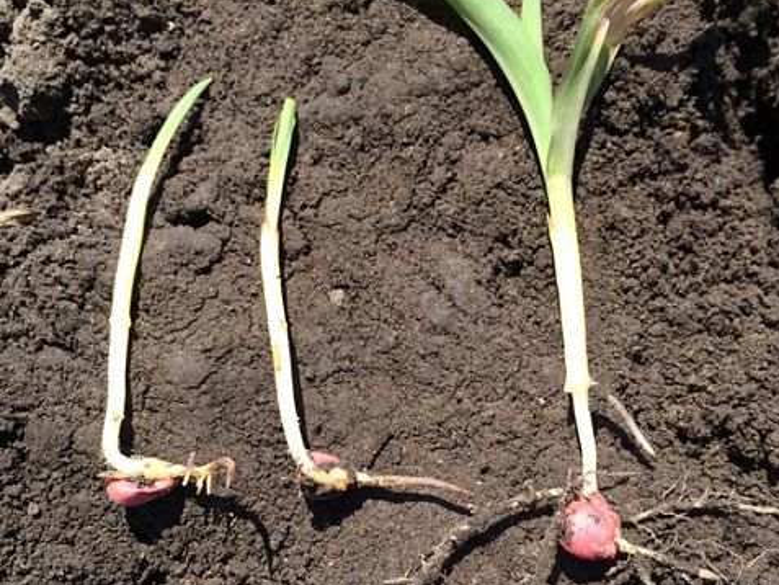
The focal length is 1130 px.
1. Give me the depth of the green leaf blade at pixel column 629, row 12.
The distance from the camera to the green leaf blade at pixel column 629, row 12 is 183 mm.
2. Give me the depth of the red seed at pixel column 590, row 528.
The distance from the camera to the red seed at pixel column 590, row 528 is 184 mm.
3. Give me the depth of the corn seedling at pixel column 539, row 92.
The distance from the camera to the corn seedling at pixel column 539, row 92 is 187 mm.
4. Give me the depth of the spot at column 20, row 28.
The distance from the camera to the spot at column 20, row 28 is 193 mm.
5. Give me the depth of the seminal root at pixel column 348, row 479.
The distance from the camera to the seminal root at pixel column 348, row 479 is 184 mm.
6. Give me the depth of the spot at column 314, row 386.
The distance from the camera to the spot at column 314, row 386 is 191 mm.
